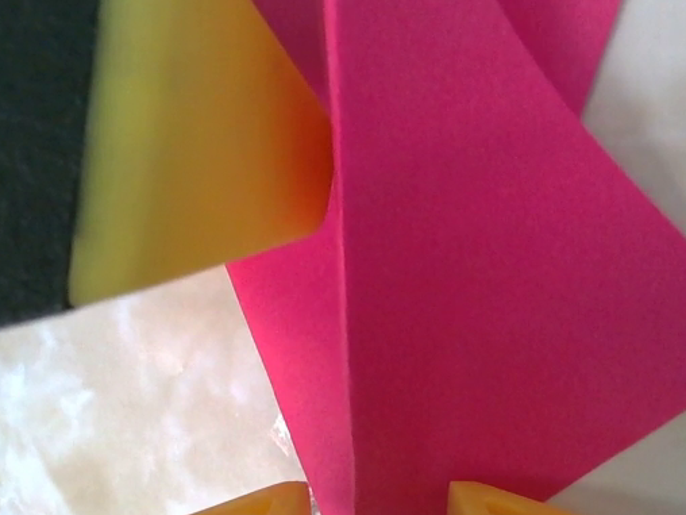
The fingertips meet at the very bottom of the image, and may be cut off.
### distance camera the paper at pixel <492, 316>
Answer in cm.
8.6 cm.

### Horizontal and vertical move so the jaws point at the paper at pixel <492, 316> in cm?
Right 1.8 cm, up 3.3 cm.

